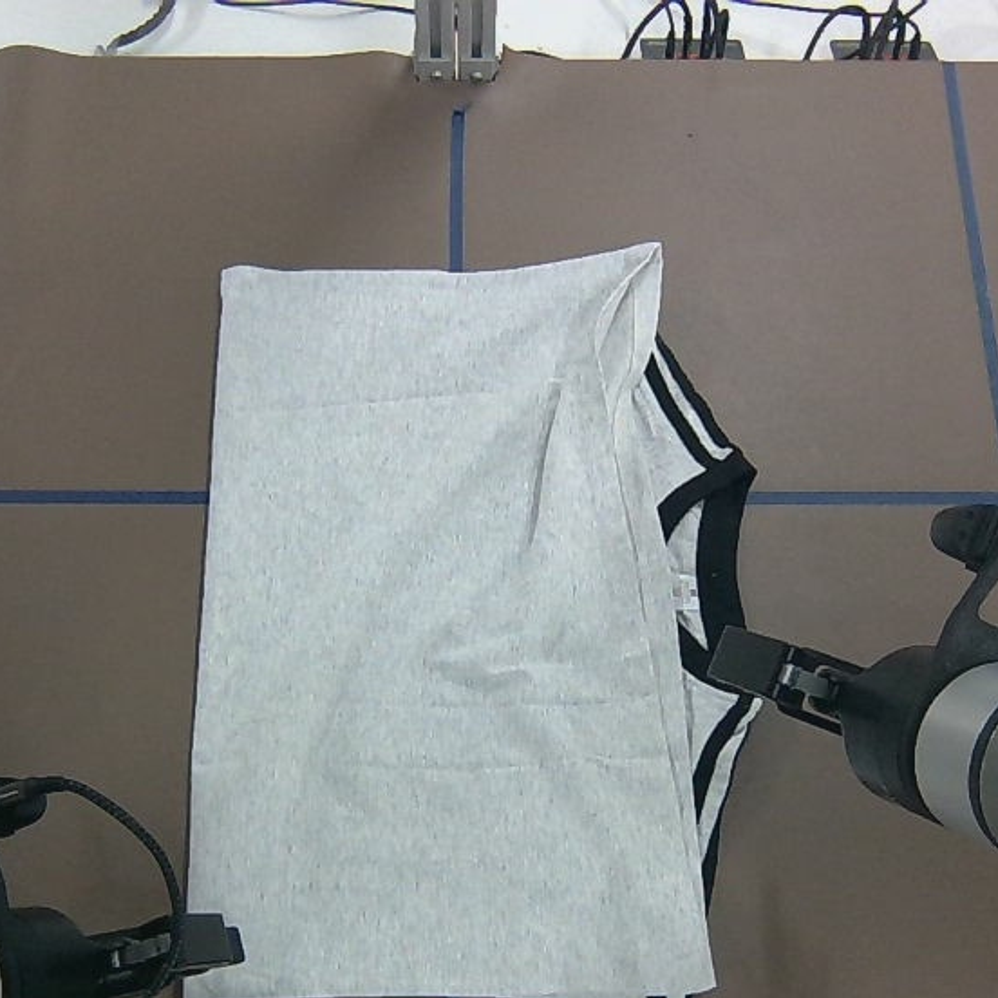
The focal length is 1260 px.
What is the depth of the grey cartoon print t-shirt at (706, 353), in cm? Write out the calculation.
True span ~ 18.2 cm
Endpoints: (657, 243), (756, 463)
Span in pixels = sqrt((756 - 657)**2 + (463 - 243)**2) = 241 px
Depth = focal length * true span / span in pixels = 1260 * 18.2 / 241 = 95.2 cm
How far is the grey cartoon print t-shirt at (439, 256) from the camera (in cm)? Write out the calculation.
True span ~ 32.3 cm
Endpoints: (221, 270), (657, 243)
Span in pixels = sqrt((657 - 221)**2 + (270 - 243)**2) = 437 px
Depth = focal length * true span / span in pixels = 1260 * 32.3 / 437 = 93.1 cm
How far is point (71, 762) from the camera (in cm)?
82.8
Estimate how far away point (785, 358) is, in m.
0.943
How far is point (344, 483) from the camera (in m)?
0.898
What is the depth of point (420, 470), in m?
0.898
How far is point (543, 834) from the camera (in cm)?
80.4
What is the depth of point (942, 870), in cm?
80.8
